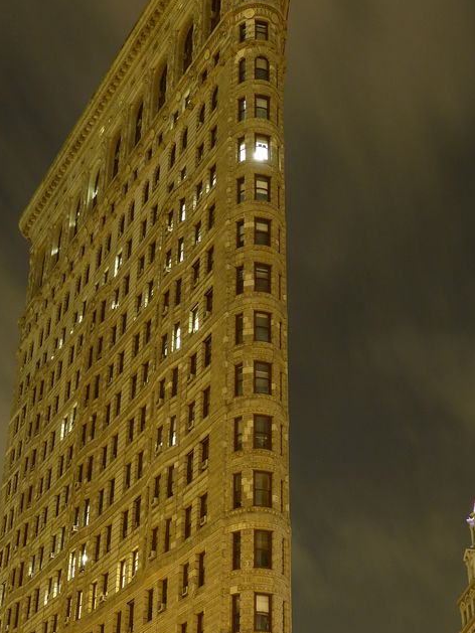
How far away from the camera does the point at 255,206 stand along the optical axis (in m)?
78.1

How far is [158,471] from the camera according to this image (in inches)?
3039

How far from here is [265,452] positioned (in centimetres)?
6814

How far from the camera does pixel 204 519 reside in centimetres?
6872

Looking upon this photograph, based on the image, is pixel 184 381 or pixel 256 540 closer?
pixel 256 540

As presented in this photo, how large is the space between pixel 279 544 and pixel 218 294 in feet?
61.0

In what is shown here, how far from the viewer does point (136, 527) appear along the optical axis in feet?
259

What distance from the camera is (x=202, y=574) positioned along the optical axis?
220 feet

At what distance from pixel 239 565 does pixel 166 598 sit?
851 cm

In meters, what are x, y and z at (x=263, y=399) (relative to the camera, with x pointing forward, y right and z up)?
(69.86, 1.63, -5.25)

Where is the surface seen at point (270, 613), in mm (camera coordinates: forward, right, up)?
(63039, 1868, -17007)

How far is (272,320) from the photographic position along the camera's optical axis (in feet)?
243

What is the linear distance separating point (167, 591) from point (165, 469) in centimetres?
911

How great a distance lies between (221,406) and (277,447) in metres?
4.42

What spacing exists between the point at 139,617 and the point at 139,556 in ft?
15.4

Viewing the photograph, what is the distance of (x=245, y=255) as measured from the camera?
75855 millimetres

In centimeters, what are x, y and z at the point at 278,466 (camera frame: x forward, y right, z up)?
(6837, 253, -933)

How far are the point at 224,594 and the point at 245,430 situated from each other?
410 inches

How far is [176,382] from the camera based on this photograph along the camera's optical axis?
7888 cm

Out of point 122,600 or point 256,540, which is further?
point 122,600
